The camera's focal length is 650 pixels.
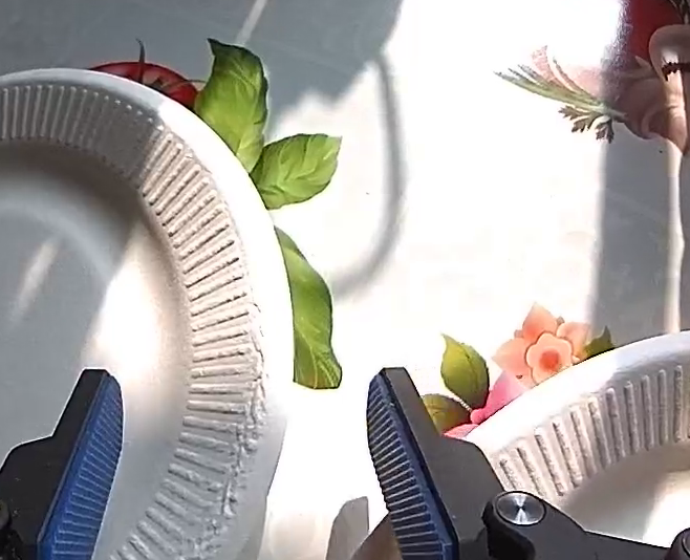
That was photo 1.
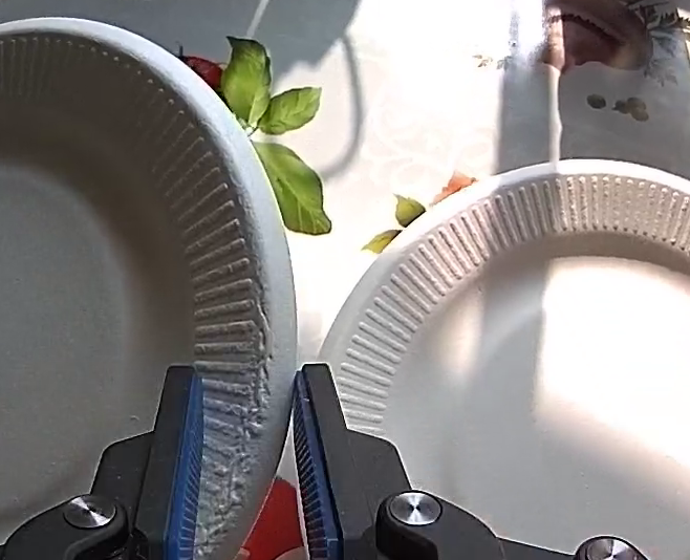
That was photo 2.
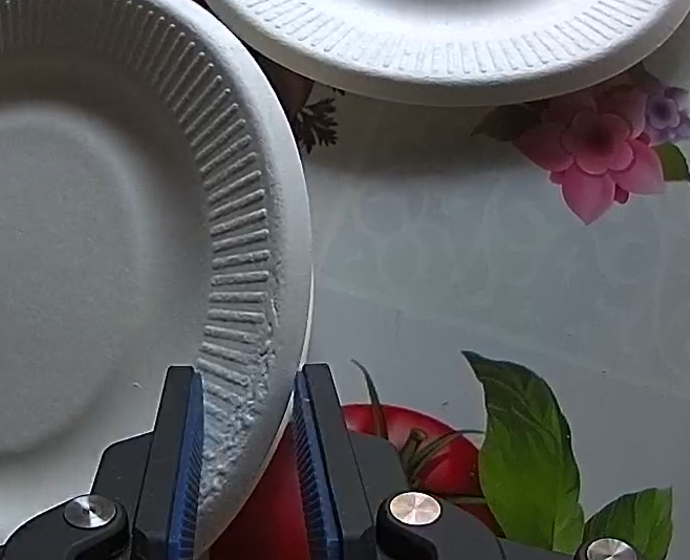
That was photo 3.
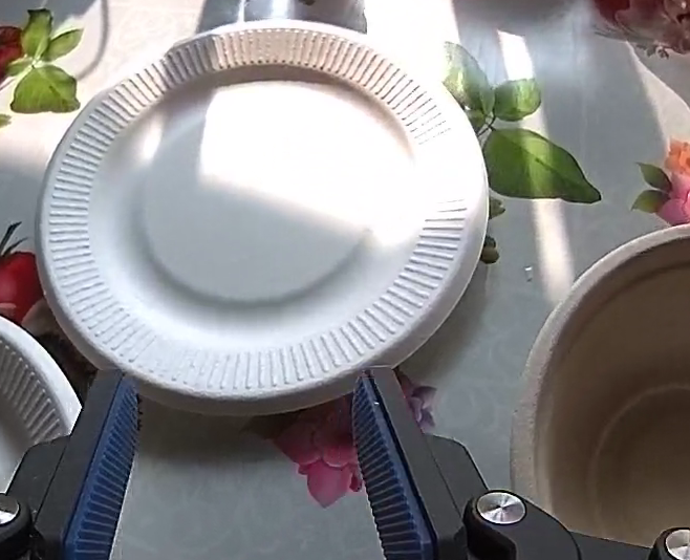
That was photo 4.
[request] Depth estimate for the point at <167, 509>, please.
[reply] Approximately 0.200 m
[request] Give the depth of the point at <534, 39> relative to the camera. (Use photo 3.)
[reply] Approximately 0.164 m
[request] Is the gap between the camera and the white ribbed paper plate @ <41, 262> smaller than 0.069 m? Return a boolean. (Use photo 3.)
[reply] False
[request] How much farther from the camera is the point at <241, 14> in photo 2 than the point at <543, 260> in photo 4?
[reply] 0.051 m
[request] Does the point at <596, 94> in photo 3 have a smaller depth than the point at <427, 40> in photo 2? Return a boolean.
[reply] True
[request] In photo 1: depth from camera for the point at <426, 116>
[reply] Approximately 0.177 m
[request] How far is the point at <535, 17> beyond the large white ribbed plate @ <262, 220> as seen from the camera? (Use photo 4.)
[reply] Approximately 0.050 m
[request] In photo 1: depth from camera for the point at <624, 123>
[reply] Approximately 0.173 m
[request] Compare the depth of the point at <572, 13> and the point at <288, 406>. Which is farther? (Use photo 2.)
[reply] The point at <572, 13>
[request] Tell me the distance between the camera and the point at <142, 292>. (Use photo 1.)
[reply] Approximately 0.154 m
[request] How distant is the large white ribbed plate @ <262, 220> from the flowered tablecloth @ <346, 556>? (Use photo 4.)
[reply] Approximately 0.130 m
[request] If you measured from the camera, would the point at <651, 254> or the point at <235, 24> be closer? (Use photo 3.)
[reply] The point at <651, 254>
